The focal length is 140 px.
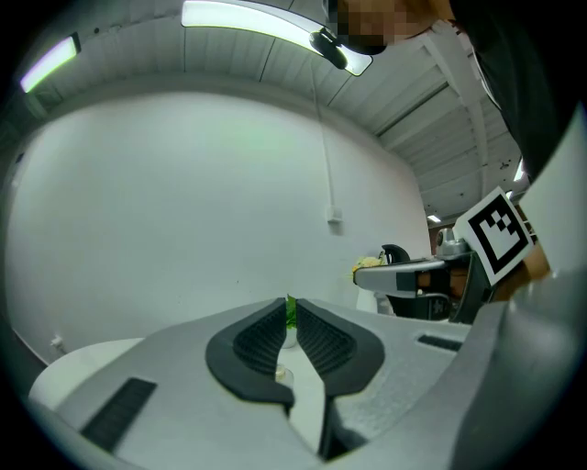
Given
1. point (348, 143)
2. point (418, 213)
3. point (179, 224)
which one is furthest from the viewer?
point (418, 213)

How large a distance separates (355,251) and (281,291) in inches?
20.51

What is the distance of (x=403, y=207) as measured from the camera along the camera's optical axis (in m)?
1.211

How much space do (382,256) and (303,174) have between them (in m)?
0.679

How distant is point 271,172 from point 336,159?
1.676 ft

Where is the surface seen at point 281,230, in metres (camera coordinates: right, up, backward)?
(-0.057, 0.011, -0.655)

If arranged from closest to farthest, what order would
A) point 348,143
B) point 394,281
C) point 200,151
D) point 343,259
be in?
point 394,281, point 200,151, point 343,259, point 348,143

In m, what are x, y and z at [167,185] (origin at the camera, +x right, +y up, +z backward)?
(-0.558, 0.211, -0.473)

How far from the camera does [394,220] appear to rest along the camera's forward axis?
109.0 centimetres

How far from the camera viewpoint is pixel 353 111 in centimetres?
118.2

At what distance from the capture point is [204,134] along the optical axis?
56.4 centimetres

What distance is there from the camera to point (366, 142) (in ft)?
3.731

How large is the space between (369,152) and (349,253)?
3.327 feet

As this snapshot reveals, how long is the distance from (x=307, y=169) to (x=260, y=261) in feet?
1.916

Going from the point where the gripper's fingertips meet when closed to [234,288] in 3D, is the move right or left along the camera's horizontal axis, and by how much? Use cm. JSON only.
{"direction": "left", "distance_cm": 25.4}

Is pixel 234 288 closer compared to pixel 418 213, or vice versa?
pixel 234 288

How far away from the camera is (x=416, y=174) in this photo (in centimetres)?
167.6

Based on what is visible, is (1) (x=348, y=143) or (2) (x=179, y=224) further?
(1) (x=348, y=143)

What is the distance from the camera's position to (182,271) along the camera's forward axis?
1.519ft

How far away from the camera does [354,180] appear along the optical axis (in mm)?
932

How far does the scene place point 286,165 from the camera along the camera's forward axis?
2.377 ft

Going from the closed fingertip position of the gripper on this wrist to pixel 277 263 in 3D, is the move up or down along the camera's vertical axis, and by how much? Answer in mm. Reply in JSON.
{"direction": "down", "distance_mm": 88}

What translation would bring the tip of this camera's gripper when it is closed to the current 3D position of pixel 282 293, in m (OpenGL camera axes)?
(-0.054, -0.225, -0.501)

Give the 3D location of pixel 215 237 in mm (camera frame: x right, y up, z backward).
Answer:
(-322, -17, -536)

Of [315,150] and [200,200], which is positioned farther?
[315,150]

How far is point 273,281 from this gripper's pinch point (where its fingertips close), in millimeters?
530

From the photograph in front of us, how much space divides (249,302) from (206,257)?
260 millimetres
